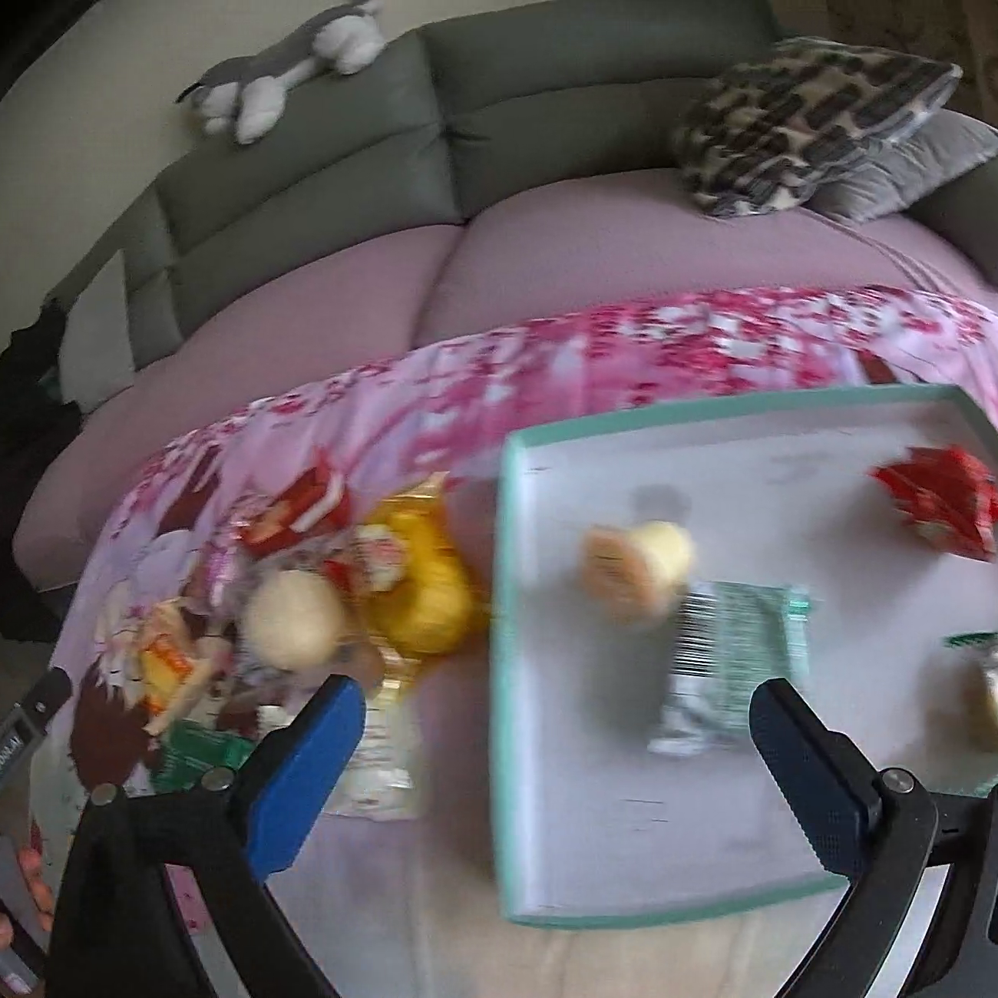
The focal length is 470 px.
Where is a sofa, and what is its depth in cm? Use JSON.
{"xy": [545, 254], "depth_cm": 45.5}
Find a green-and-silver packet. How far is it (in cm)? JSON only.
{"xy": [729, 659], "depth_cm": 15.8}
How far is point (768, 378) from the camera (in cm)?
27.4
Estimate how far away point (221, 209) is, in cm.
69.1
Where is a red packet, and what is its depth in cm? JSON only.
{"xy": [940, 500], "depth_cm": 15.5}
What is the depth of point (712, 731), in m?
0.150
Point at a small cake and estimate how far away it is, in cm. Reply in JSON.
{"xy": [634, 568], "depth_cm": 17.9}
